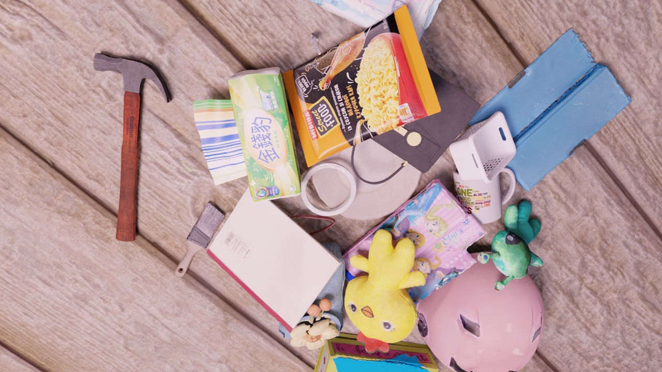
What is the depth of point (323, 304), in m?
0.77
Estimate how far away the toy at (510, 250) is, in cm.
82.0
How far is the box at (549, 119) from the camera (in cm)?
81.2
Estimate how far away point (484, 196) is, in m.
0.78
